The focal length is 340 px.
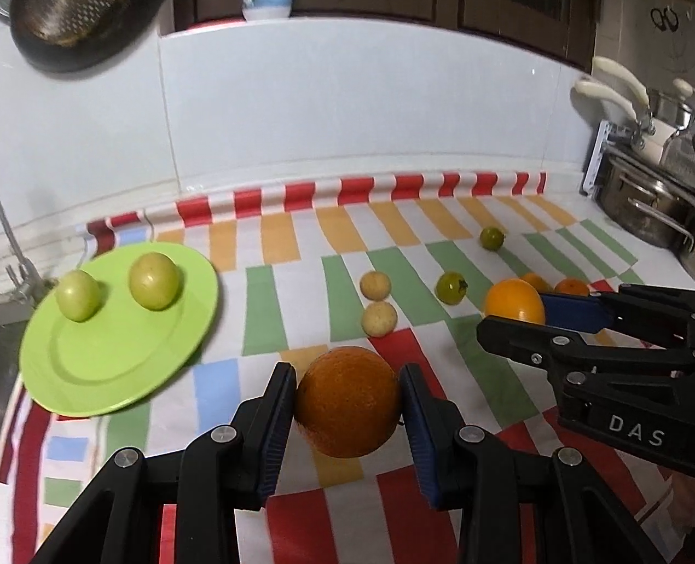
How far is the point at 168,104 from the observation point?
316 mm

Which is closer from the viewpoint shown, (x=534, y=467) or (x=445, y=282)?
(x=534, y=467)

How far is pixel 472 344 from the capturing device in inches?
10.23

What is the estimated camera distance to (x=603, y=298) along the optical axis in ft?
0.451

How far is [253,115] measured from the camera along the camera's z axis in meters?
0.359

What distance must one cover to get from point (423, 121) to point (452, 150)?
0.228ft

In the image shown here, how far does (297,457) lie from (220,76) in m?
0.386

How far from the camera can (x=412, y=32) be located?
334mm

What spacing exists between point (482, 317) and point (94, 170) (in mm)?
483

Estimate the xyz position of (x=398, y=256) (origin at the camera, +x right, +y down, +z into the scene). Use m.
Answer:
(0.054, -0.027, 0.354)

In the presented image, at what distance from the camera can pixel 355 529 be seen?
0.151 meters

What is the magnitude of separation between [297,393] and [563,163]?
0.660 meters

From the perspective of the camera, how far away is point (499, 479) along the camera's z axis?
2.32 inches

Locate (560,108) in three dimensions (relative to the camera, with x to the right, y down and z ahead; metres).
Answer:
(0.375, -0.308, 0.447)

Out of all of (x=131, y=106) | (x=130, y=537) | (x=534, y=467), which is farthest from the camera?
(x=131, y=106)

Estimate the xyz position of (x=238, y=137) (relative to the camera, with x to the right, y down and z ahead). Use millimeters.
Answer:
(-133, -178, 370)

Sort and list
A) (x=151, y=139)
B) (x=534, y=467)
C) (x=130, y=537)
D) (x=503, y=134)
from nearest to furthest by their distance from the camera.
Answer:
(x=130, y=537) < (x=534, y=467) < (x=151, y=139) < (x=503, y=134)

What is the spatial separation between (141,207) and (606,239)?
0.646 m

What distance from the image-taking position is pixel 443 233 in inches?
15.61

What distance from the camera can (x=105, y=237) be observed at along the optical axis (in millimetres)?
368

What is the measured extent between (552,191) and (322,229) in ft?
1.472

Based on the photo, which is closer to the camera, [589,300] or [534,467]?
[534,467]

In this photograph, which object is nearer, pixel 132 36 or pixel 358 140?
pixel 132 36
